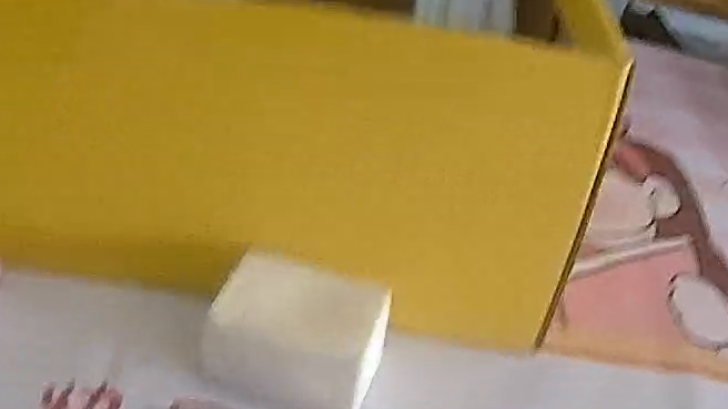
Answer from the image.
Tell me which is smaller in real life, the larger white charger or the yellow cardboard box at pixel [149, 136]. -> The larger white charger.
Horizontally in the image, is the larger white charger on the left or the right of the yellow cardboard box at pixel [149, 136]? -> Right.
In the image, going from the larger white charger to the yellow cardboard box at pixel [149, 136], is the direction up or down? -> Up.
